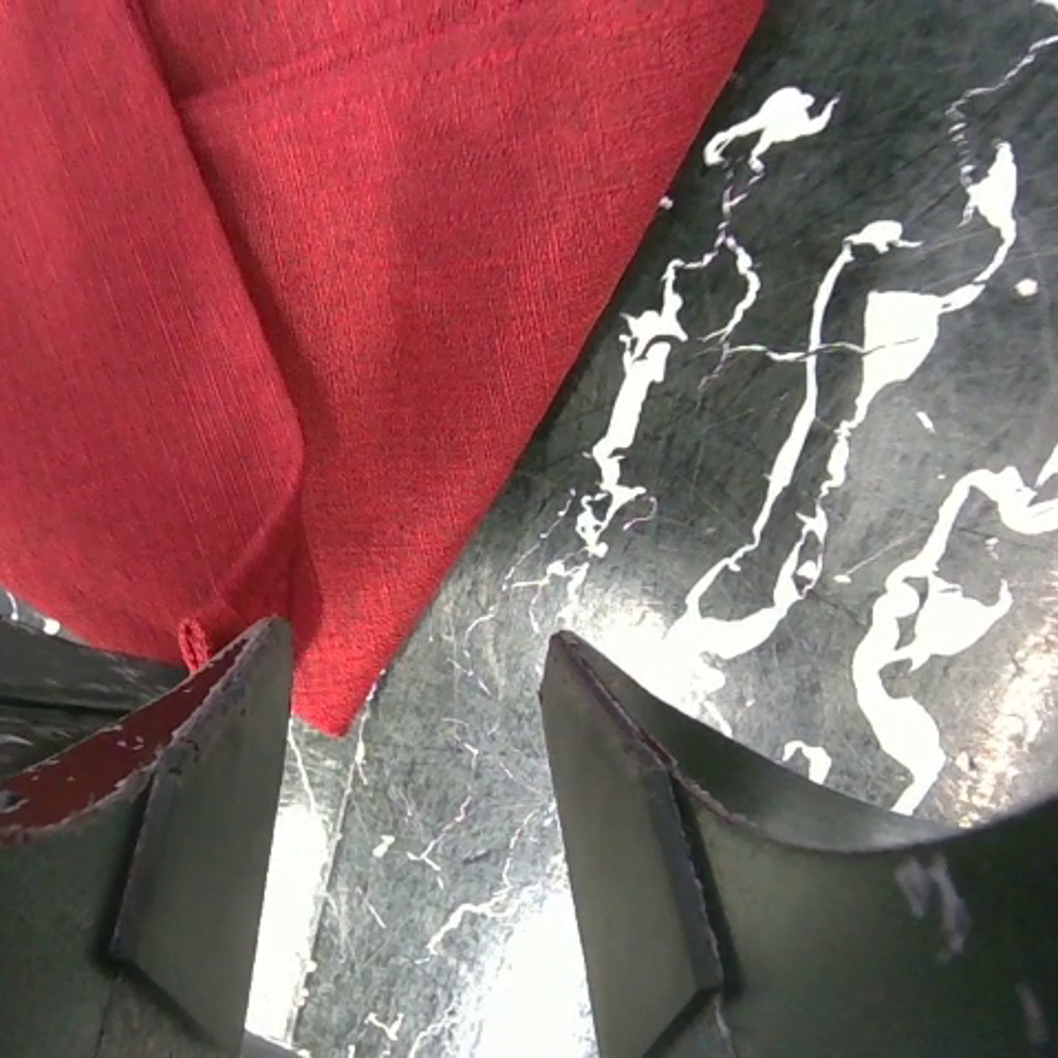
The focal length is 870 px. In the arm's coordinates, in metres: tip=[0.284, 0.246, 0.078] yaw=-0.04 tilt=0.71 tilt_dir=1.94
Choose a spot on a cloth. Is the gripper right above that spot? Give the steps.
Cloth: pixel (190, 307)
Spot straight below the gripper: (498, 559)
Offset right in the image ≈ -0.067 m
Offset up in the image ≈ 0.060 m
Image right, in the arm's axes = (cos(yaw), sin(yaw)) = (cos(-0.04), sin(-0.04)) = (0.999, -0.040)
Image up, in the arm's axes = (-sin(yaw), cos(yaw)) = (0.040, 0.999)
Move = offset right * image right + offset up * image up = -0.067 * (0.999, -0.040) + 0.060 * (0.040, 0.999) = (-0.065, 0.063) m
Goal = tip + move = (0.284, 0.246) + (-0.065, 0.063) = (0.219, 0.309) m
Length of the move = sqrt((-0.065)^2 + 0.063^2) = 0.091 m
Lined up (within 0.02 m)? 0.091 >= 0.02, so no
